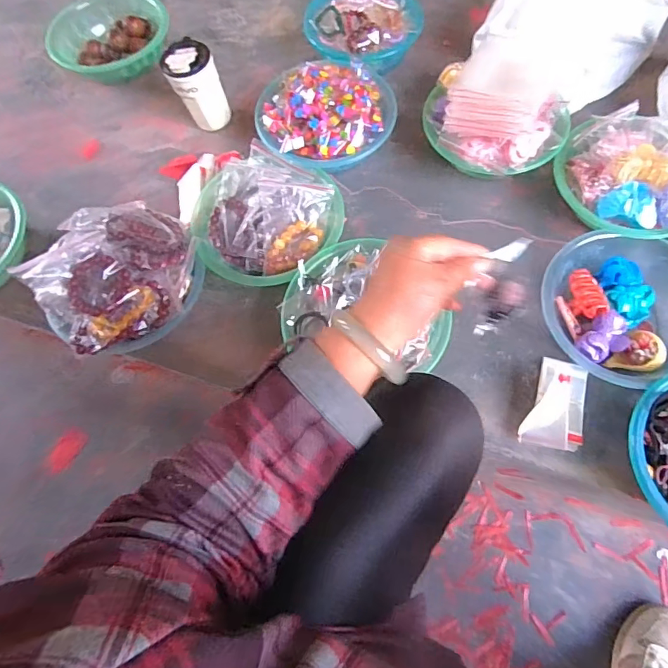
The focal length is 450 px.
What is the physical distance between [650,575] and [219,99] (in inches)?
43.76

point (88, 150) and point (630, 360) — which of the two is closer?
point (630, 360)

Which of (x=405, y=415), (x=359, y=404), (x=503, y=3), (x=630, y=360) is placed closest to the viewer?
(x=359, y=404)

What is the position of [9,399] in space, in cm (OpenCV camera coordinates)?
(-63.1, 12.8, 95.5)

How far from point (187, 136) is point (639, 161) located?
79.2 cm

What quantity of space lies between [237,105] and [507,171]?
54.9 cm

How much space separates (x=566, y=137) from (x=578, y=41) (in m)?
0.24

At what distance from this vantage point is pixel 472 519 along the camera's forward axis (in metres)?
0.75

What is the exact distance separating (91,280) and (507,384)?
0.62m

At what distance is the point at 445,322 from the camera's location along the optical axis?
63.0 cm

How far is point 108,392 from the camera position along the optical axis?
3.073 feet

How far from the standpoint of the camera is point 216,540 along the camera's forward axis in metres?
0.31

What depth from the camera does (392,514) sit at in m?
0.39

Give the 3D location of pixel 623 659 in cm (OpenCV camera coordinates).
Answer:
(42.6, 47.8, 63.6)

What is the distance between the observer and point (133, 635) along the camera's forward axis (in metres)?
0.18

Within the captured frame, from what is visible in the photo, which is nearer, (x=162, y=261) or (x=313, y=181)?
(x=162, y=261)

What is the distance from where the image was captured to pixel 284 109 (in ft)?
2.51

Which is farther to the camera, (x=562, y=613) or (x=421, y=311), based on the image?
(x=562, y=613)

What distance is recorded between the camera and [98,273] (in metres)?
0.67

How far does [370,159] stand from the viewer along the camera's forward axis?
32.28 inches

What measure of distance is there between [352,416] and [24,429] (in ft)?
2.82

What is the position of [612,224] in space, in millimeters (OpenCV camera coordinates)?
(426, -167, 652)

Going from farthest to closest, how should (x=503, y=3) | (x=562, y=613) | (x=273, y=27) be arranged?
(x=273, y=27), (x=503, y=3), (x=562, y=613)
